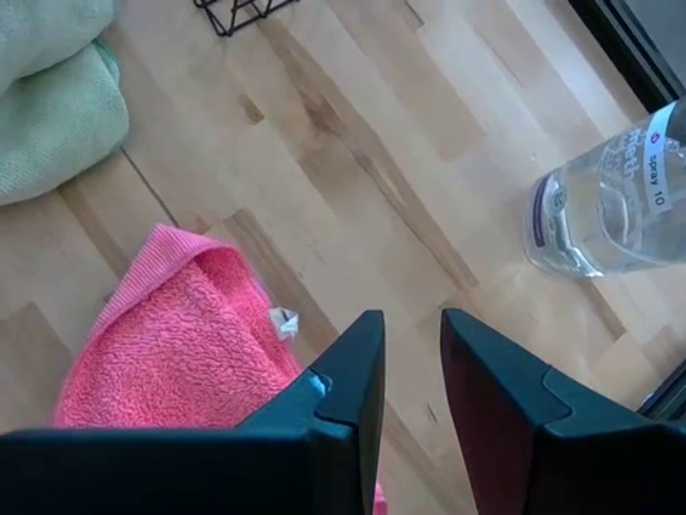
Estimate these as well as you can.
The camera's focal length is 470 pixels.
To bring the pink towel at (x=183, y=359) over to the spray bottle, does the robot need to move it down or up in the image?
up
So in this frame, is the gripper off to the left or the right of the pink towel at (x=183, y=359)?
right
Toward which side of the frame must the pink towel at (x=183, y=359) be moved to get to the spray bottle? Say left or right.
right
